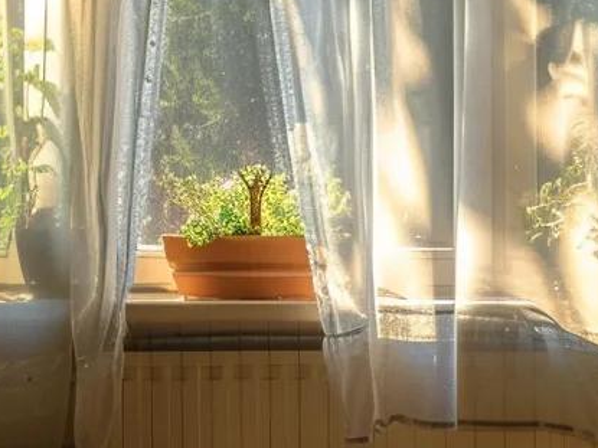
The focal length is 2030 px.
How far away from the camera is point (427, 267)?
13.1ft

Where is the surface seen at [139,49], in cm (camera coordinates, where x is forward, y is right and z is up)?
(390, -31, 34)

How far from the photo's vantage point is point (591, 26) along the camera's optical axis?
3.98m

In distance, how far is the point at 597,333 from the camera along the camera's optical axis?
158 inches

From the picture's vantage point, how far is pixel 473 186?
3970mm

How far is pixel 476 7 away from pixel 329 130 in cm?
37

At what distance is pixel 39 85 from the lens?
3.91m

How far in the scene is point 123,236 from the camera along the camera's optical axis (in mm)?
3923

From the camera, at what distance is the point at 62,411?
3.99 meters

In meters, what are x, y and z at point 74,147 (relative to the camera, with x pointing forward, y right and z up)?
(3.91, -0.43, 0.15)

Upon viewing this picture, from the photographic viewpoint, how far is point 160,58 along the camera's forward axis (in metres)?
3.94

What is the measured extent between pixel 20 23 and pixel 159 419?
2.77 feet

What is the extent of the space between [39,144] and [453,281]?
856 mm

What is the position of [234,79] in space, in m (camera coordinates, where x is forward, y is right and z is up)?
(4.06, -0.13, 0.29)

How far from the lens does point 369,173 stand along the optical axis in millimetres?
3982

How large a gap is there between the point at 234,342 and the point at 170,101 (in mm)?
504

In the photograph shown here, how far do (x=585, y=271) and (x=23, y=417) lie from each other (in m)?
1.14
